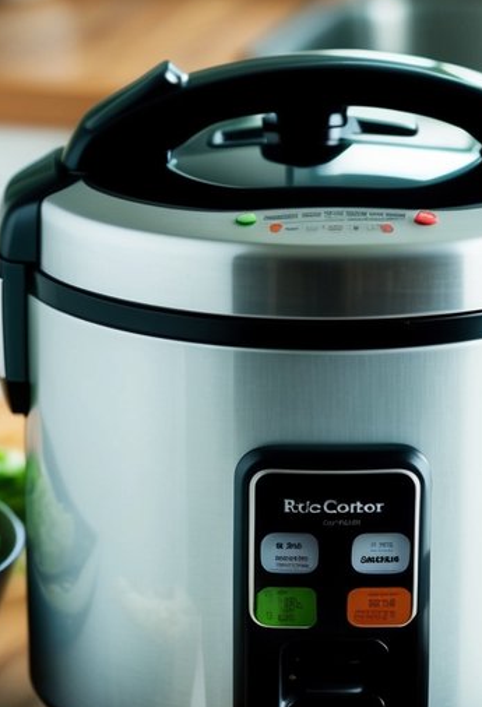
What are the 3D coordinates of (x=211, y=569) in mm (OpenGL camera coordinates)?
(-13, -99, -967)

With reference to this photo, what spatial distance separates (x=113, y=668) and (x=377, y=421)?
0.62ft

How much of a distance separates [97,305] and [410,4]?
201 cm

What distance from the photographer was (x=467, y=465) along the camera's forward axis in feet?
3.14

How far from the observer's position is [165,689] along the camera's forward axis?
100cm

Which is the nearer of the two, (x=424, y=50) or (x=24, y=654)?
(x=24, y=654)

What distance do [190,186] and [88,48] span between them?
1.71 m

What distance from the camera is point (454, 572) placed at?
0.97 meters

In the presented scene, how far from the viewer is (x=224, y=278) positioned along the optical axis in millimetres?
931

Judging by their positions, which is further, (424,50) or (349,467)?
(424,50)

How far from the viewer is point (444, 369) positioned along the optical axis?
94 centimetres

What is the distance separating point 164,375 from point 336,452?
0.09 metres

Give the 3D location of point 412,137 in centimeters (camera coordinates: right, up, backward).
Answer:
(9, 11, -106)

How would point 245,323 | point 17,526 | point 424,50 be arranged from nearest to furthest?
point 245,323 → point 17,526 → point 424,50

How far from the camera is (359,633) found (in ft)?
3.19

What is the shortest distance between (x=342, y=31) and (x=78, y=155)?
1.86 m

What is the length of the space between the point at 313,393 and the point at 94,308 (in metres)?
0.12

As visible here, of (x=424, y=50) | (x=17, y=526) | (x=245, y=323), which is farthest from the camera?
(x=424, y=50)

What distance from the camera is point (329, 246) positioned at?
93 centimetres

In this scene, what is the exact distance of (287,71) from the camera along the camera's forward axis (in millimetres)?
998

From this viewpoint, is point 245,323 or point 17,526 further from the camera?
point 17,526

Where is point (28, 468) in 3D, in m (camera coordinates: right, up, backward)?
(-0.11, -0.06, -1.07)

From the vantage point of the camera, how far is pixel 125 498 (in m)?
0.98
